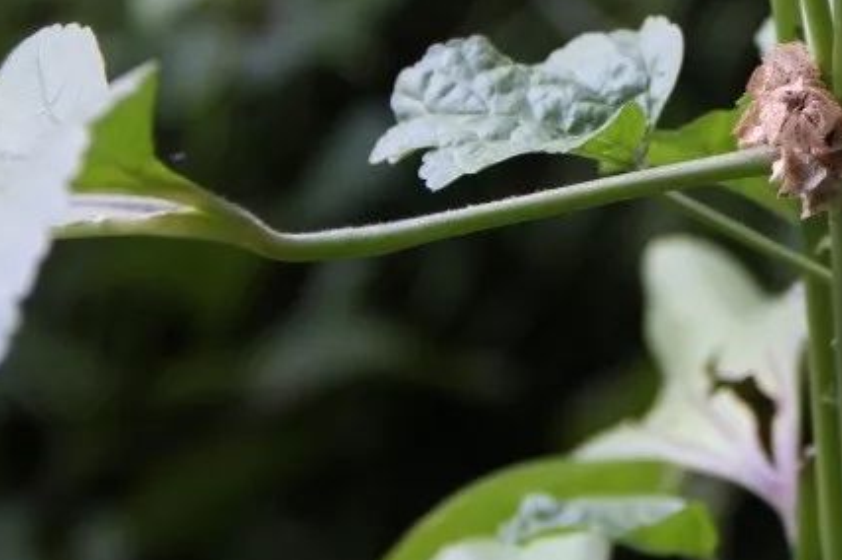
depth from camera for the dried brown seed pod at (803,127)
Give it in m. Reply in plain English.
Somewhere near 0.409 m.
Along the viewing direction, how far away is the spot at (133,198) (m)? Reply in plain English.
Depth: 0.402 m.
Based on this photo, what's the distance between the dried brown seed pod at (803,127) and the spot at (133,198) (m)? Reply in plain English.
Straight line: 0.081 m.
